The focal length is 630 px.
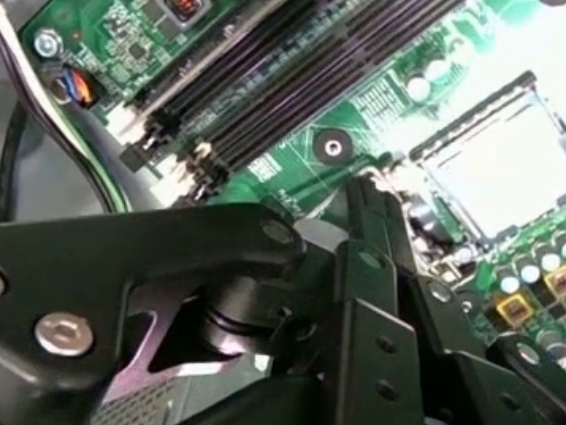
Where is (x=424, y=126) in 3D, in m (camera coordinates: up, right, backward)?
(0.026, 0.042, -0.187)

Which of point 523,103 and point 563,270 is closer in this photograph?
point 523,103

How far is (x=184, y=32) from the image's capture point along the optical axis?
6.99 inches

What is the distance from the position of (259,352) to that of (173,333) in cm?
1.5

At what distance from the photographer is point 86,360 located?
0.07 m

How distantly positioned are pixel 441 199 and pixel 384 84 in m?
0.04

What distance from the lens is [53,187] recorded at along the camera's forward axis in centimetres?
21.7

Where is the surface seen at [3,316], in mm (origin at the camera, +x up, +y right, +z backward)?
(-12, -32, -73)

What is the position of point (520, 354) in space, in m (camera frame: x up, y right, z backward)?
(-0.027, 0.046, -0.116)

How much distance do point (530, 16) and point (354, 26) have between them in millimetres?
48

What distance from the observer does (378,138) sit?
0.19 meters

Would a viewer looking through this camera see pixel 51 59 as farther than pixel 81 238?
Yes

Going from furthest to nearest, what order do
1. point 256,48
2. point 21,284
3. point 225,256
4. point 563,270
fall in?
point 563,270 → point 256,48 → point 225,256 → point 21,284

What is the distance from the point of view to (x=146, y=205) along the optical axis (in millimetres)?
216

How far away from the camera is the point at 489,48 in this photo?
175 millimetres

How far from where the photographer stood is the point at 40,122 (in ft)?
0.62

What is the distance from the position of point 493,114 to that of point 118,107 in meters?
0.11

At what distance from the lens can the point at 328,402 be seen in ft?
0.26

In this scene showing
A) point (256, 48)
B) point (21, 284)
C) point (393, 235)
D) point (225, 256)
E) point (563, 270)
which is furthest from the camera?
point (563, 270)

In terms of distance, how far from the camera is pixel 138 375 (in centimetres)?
9.7

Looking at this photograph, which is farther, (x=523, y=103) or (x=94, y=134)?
(x=94, y=134)

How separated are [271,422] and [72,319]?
27mm

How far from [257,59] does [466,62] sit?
59mm
